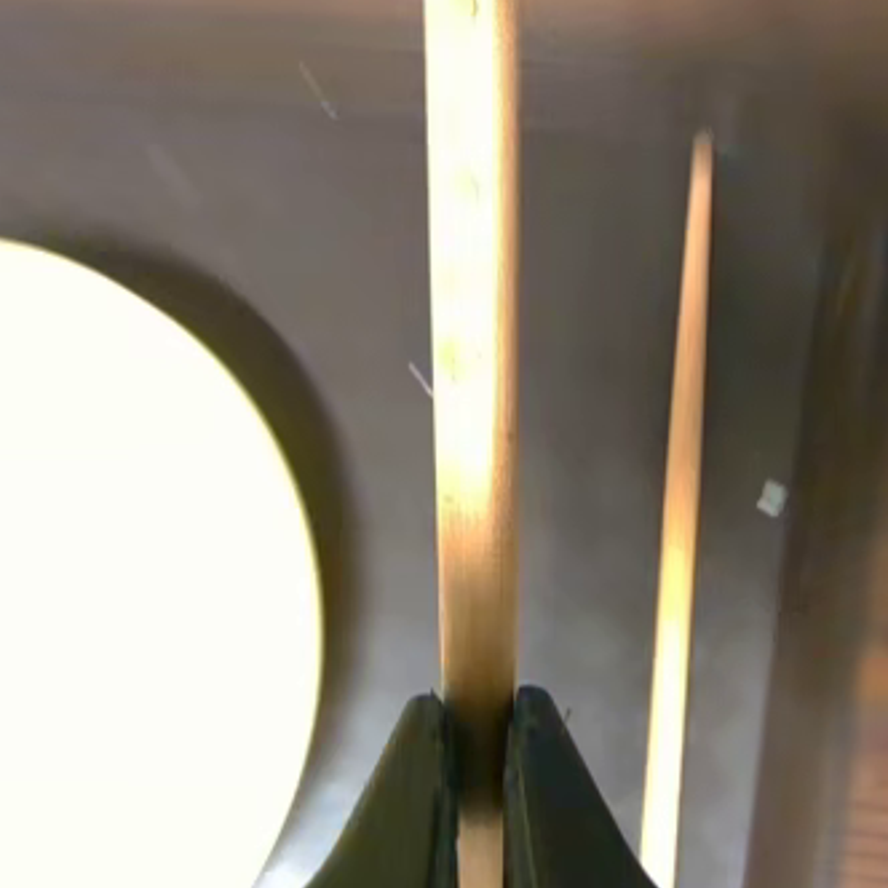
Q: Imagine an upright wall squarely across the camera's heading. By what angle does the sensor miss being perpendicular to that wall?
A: 13°
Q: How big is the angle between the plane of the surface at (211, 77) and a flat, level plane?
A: 5°
